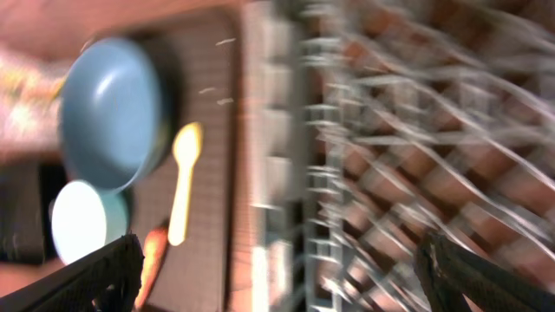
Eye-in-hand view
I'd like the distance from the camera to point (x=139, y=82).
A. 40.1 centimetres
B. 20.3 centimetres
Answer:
A
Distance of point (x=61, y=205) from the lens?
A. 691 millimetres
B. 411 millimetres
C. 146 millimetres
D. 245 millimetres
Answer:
B
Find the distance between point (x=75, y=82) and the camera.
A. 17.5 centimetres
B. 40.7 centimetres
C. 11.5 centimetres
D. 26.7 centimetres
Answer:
B
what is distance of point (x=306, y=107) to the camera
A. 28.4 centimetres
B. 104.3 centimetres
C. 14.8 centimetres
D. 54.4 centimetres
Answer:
A
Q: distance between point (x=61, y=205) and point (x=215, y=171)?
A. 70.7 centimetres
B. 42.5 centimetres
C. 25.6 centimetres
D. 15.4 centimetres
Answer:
C
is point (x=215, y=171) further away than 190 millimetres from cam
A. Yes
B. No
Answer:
A
